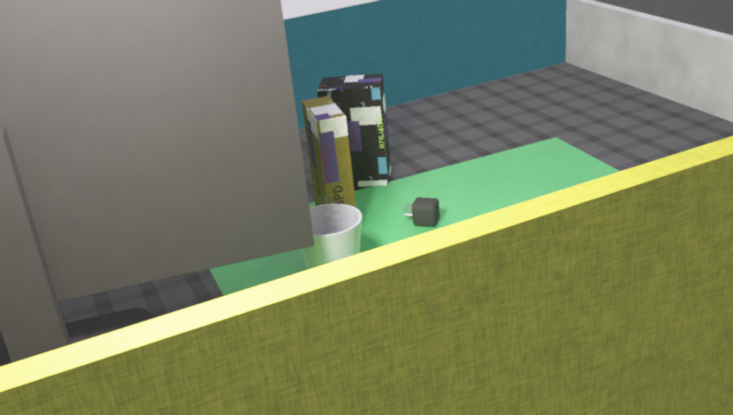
Taking depth into account, the charger at x=423, y=211 and the box at x=328, y=152 are 15.0 centimeters apart.
The distance between the lens and the point at x=635, y=216 is 51.3 centimeters.
The charger at x=423, y=211 has a depth from the camera of 110.6 centimeters.
The depth of the box at x=328, y=152 is 106.2 centimeters.
The distance separating the point at x=134, y=236 and the point at x=376, y=160 is roughly 45.9 centimeters.
The real-world distance between the point at x=402, y=209 and the point at x=5, y=276 is approximately 50.8 centimeters.
Depth comparison of the point at x=30, y=309 and the point at x=402, y=209: the farther is the point at x=402, y=209.
